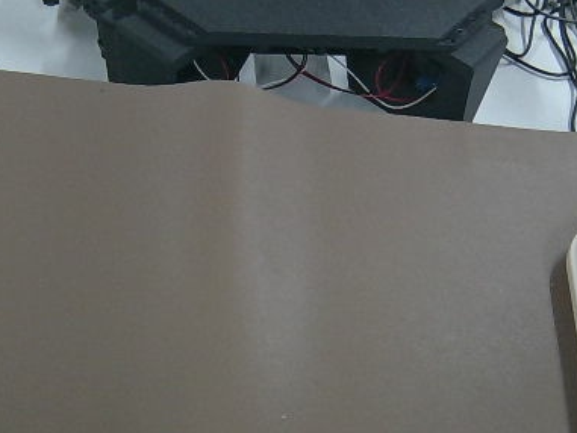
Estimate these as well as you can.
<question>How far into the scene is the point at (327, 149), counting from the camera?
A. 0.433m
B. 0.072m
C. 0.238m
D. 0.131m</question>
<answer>A. 0.433m</answer>
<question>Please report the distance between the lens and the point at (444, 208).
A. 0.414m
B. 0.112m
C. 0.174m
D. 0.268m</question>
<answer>A. 0.414m</answer>
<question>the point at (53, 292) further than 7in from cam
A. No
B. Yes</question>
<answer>B. Yes</answer>
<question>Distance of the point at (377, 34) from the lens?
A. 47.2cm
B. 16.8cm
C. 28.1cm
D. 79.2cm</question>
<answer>A. 47.2cm</answer>
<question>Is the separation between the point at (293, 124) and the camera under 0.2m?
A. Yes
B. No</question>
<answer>B. No</answer>
